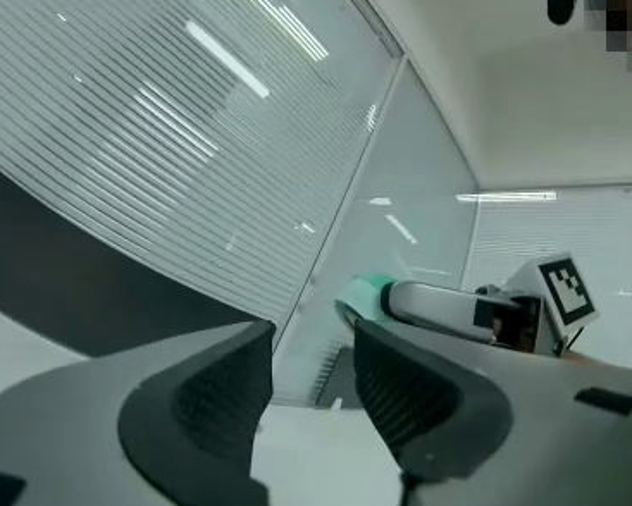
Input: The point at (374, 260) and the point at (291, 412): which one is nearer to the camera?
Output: point at (291, 412)
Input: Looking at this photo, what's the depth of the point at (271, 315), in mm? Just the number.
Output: 780
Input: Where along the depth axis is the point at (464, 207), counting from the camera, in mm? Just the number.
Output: 1639
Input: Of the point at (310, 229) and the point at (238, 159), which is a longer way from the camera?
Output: point at (310, 229)
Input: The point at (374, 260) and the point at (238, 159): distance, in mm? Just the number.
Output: 663
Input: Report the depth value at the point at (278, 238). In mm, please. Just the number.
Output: 761
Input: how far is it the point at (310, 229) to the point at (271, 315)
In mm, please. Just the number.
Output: 293
